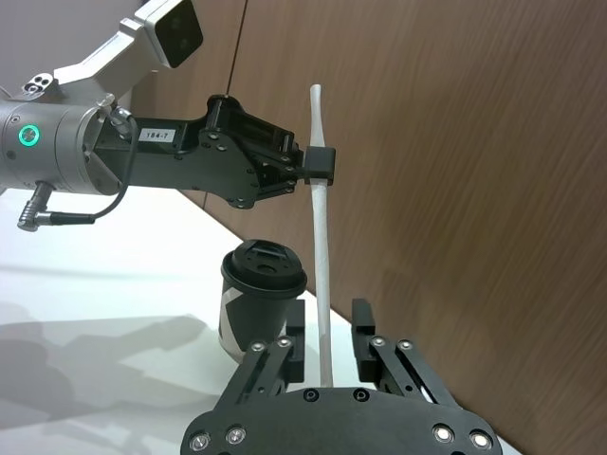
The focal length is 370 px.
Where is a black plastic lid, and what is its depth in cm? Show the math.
Location: (264, 269)
Edge pixels: (224, 259), (306, 279)
Span in pixels = sqrt((306 - 224)^2 + (279 - 259)^2) = 84 px
Actual span ≈ 8.6 cm
Depth = focal length * actual span / span in pixels = 370 * 8.6 / 84 = 37.9 cm
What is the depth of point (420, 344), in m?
0.457
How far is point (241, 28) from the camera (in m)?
0.607
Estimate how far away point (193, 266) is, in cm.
53.7
